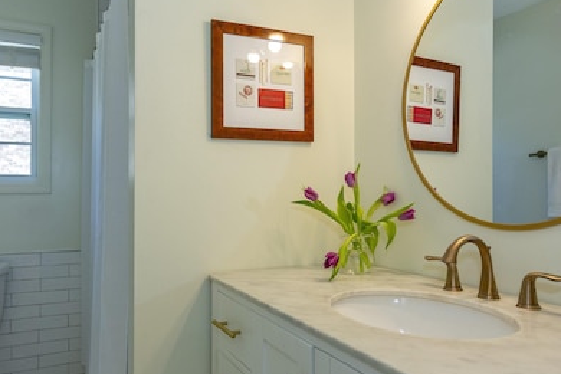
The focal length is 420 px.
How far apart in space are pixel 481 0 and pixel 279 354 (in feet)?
3.59

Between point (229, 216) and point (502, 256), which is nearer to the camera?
point (502, 256)

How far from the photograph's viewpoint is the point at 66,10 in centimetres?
260

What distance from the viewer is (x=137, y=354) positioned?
1299mm

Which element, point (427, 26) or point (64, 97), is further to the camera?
point (64, 97)

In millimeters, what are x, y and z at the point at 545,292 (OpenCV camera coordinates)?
(634, 254, 1040)

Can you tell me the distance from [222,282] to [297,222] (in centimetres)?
39

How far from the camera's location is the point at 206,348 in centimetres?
138

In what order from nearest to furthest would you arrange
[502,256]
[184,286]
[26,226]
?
[502,256], [184,286], [26,226]

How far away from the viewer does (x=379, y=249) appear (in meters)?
1.56

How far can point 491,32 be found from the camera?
1.20 meters

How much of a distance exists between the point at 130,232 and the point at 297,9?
0.99m

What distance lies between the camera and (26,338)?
244cm

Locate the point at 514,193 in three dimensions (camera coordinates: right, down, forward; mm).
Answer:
(601, 18, 1123)

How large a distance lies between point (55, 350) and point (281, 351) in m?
2.18

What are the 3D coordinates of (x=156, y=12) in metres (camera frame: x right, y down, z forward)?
(-0.39, -0.55, 1.33)

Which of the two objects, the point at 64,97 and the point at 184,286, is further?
the point at 64,97

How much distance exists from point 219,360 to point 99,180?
94 cm

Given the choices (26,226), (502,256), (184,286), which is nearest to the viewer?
(502,256)

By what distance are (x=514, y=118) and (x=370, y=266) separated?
62 cm

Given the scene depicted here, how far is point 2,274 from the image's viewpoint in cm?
226

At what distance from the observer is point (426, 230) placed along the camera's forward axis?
136 centimetres

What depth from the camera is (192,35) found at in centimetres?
139
